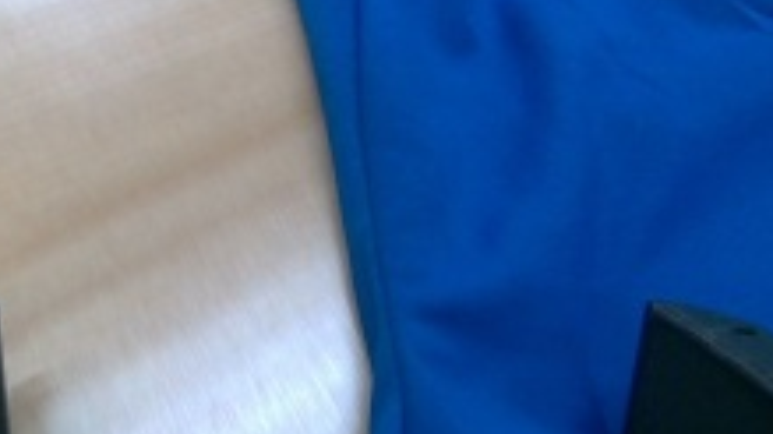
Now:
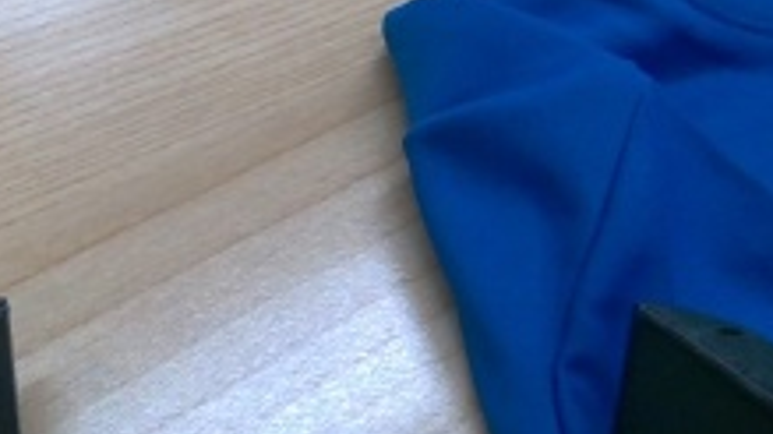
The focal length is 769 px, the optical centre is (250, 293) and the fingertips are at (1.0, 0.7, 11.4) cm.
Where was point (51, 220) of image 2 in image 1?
[49, 202]
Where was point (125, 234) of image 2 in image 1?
[121, 216]
